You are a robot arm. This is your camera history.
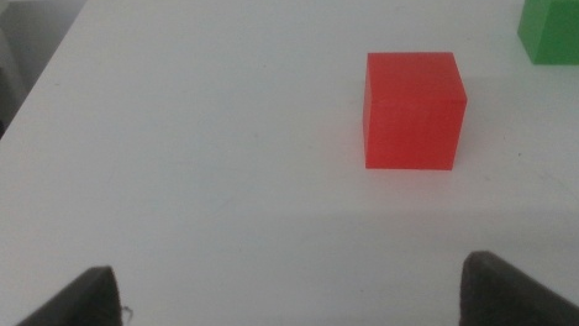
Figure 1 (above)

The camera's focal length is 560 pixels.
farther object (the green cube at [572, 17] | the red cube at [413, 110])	green cube
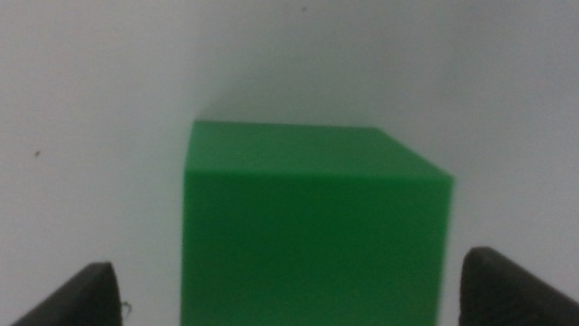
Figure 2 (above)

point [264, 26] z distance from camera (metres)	0.135
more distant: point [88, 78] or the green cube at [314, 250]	point [88, 78]
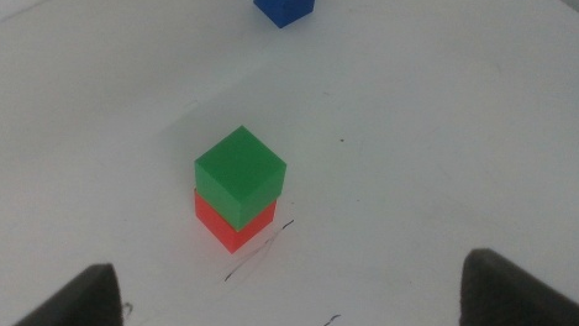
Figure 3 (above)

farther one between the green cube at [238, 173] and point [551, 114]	point [551, 114]
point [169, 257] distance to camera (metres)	0.481
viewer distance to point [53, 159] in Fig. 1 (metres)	0.346
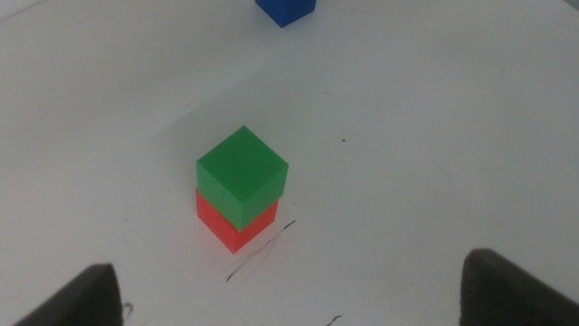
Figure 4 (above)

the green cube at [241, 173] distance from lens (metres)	0.414
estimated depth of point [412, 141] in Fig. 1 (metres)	0.308
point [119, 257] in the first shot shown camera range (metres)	0.281
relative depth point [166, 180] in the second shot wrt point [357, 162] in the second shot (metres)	0.025
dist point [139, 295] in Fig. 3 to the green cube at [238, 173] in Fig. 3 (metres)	0.141
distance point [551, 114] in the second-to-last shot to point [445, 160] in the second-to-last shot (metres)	0.139
